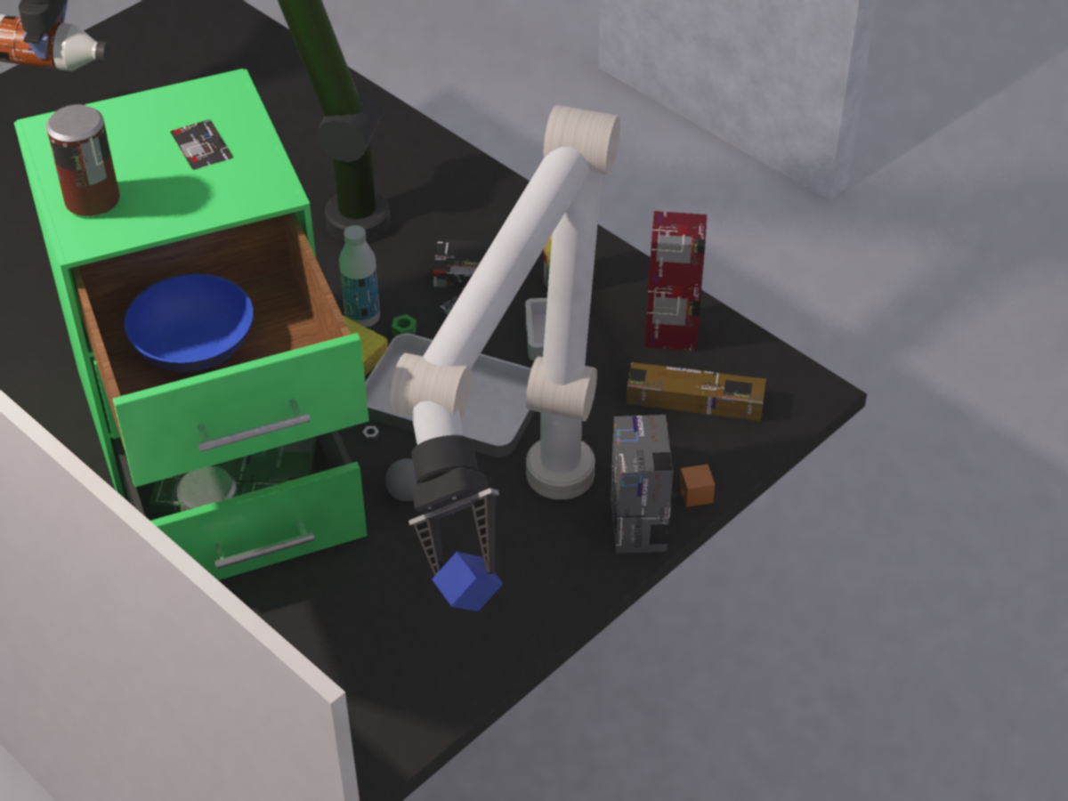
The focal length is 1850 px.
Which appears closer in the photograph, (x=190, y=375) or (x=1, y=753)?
(x=190, y=375)

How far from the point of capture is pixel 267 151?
89.78 inches

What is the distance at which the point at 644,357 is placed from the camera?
2662mm

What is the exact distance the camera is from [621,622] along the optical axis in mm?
3459

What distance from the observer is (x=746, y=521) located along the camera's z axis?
362.8 centimetres

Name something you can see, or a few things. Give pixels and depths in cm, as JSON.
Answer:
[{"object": "cube", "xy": [697, 485], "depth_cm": 244.6}, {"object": "card", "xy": [201, 144], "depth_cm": 228.9}]

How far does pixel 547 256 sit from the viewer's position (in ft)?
8.887

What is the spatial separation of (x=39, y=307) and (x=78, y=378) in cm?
16.8

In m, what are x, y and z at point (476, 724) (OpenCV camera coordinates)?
(-0.069, 0.392, 2.235)

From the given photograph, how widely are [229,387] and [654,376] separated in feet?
2.429

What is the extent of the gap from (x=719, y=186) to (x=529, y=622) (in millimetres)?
2178

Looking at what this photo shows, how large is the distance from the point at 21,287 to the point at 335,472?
0.727 meters

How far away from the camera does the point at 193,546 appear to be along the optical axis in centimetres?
231.2

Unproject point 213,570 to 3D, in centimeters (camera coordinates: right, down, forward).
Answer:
(-40.8, 21.6, 235.6)

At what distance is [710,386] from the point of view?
2.570 metres

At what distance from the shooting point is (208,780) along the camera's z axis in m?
2.418

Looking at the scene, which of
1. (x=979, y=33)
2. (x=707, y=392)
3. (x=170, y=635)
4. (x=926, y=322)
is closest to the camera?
(x=170, y=635)

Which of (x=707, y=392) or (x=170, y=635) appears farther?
(x=707, y=392)
